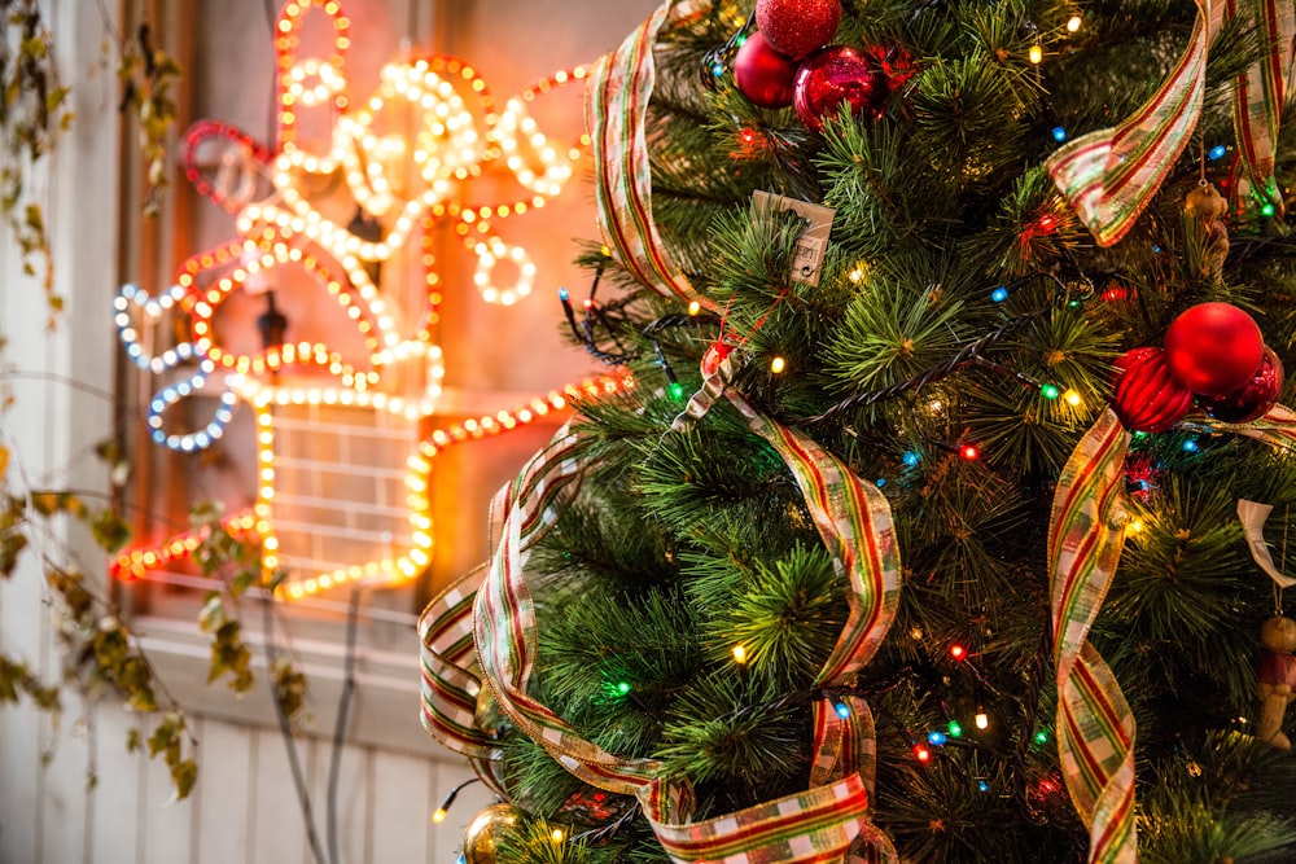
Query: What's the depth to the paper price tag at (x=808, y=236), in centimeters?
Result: The paper price tag at (x=808, y=236) is at a depth of 98.4 centimeters.
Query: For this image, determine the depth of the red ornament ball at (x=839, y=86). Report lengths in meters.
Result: The z-distance from the camera to the red ornament ball at (x=839, y=86) is 1.000 meters.
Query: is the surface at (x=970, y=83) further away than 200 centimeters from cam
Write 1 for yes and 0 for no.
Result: 0
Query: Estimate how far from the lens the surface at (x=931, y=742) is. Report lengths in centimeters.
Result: The surface at (x=931, y=742) has a depth from the camera of 98.2 centimeters.
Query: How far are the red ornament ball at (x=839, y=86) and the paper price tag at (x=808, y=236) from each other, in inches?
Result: Measured point to point, the red ornament ball at (x=839, y=86) and the paper price tag at (x=808, y=236) are 4.0 inches apart.
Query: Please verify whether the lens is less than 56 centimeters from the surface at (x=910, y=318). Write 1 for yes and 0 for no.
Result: 0
